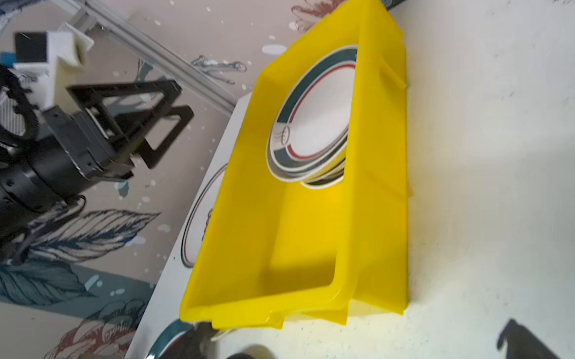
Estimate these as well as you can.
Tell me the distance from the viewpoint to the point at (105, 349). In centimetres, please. 78.4
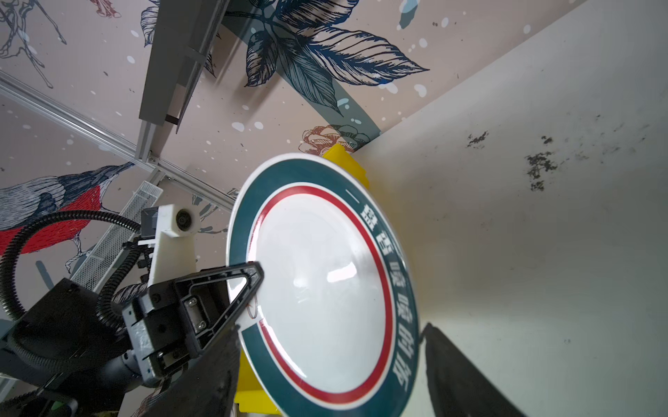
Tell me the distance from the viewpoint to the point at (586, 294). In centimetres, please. 18.7
